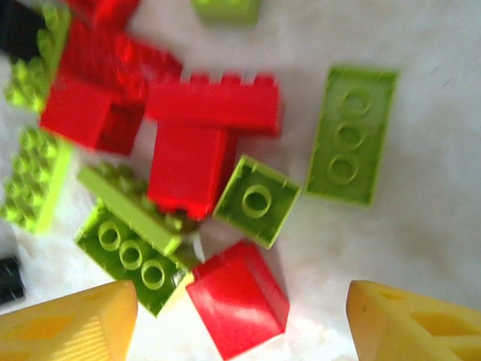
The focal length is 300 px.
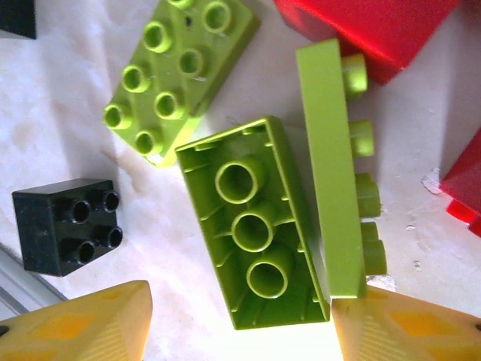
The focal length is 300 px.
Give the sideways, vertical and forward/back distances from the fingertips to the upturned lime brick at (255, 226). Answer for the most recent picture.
Should be 0.2in right, 0.5in up and 0.8in forward.

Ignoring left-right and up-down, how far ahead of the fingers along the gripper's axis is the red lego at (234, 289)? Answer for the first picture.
Approx. 1.2in.

